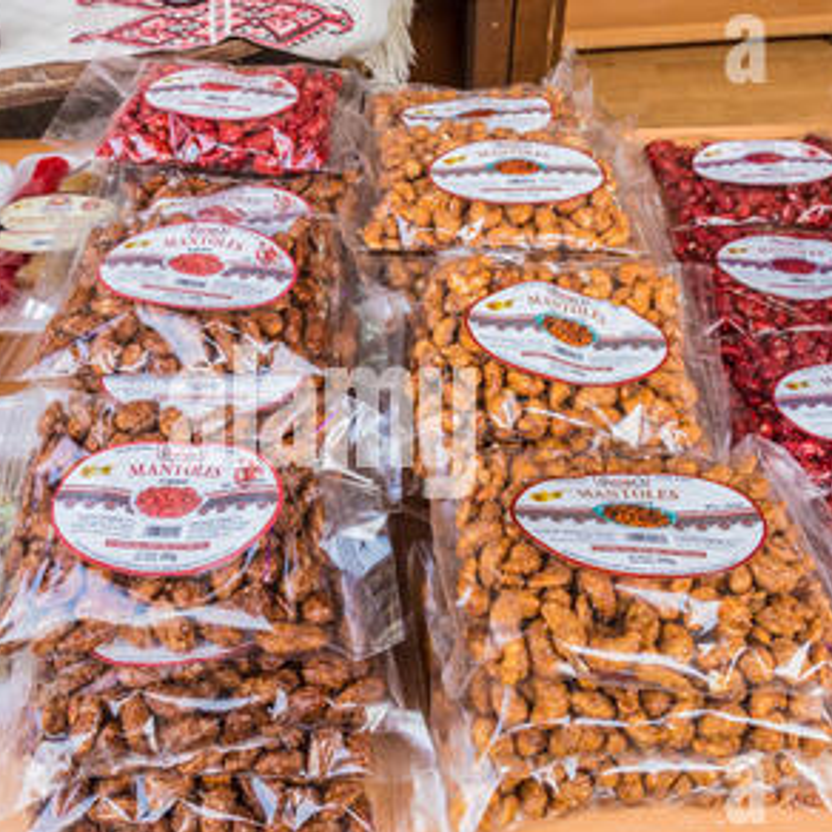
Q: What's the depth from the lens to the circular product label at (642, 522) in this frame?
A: About 18.1 inches.
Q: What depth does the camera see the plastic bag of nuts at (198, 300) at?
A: About 20.2 inches.
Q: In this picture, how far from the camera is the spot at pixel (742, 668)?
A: About 16.9 inches.
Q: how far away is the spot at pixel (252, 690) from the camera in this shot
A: About 17.4 inches.
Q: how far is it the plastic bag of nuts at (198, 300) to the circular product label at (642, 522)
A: About 8.8 inches.
